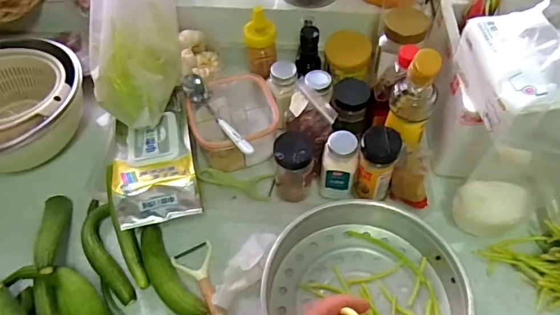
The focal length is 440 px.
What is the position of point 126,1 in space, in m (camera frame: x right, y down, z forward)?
(-0.210, -0.213, 0.604)

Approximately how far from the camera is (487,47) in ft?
1.80

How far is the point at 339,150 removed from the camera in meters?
0.62

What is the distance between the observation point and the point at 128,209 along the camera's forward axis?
59.6cm

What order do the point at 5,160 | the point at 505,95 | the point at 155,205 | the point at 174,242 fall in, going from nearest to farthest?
the point at 505,95, the point at 155,205, the point at 174,242, the point at 5,160

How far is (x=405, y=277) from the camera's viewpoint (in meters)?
0.62

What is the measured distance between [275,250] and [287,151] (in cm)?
13.6

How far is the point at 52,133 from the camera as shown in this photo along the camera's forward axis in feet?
2.45

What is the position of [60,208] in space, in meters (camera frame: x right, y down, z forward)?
(-0.332, 0.076, 0.668)

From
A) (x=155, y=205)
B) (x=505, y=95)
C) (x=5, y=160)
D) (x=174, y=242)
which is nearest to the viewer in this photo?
(x=505, y=95)

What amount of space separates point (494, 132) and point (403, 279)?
234mm

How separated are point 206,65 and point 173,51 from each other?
10.9 cm

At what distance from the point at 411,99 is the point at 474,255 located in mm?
252

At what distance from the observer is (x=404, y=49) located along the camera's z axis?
62.2cm

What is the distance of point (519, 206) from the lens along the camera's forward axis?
639mm

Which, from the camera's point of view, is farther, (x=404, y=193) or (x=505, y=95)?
(x=404, y=193)

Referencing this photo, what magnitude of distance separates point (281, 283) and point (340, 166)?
0.609 ft

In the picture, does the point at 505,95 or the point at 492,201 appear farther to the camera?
the point at 492,201

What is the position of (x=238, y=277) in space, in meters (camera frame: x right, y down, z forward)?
(-0.057, 0.166, 0.614)

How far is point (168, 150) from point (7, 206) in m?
0.31

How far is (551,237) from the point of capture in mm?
640

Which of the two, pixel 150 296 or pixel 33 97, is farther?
pixel 33 97

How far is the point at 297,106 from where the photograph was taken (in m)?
0.68
